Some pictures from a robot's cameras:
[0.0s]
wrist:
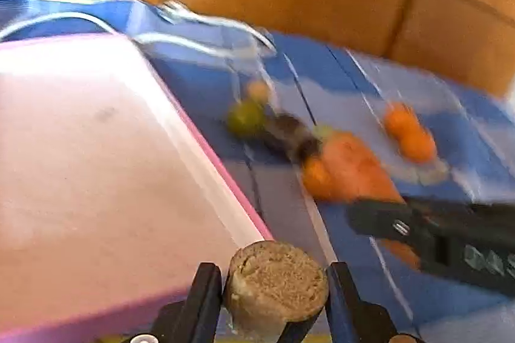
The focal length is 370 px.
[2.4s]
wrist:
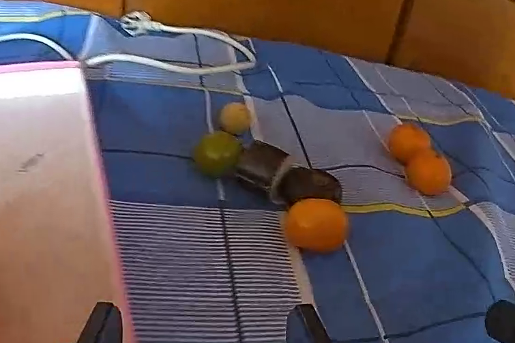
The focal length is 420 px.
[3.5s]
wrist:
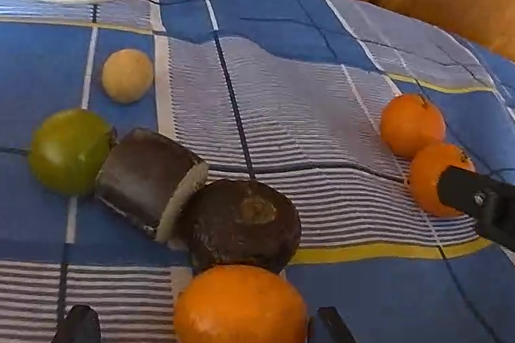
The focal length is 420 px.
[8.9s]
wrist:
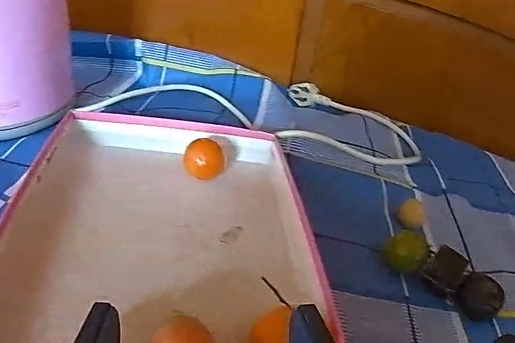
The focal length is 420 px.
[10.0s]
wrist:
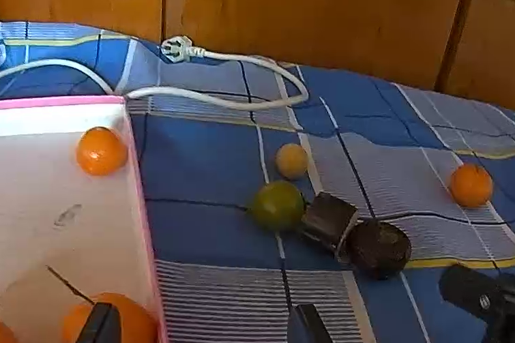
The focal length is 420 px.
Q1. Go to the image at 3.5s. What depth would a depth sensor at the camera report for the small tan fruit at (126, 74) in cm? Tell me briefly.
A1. I'd say 19.2 cm.

